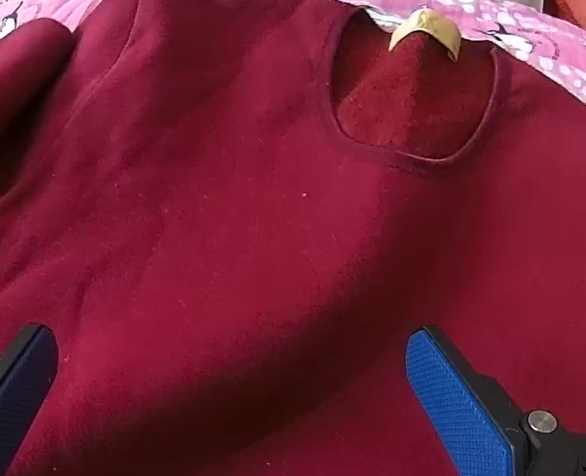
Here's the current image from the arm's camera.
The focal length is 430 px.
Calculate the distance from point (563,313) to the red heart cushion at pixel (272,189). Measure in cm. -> Not in frame.
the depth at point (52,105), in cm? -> 18.0
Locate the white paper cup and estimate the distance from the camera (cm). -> Not found.
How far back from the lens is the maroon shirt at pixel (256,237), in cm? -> 15.3
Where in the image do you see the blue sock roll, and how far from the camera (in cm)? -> No blue sock roll visible.
